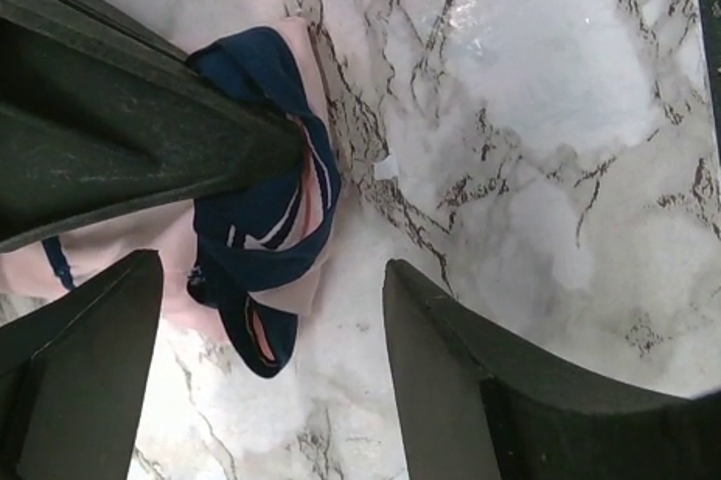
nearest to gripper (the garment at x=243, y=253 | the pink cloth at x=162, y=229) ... garment
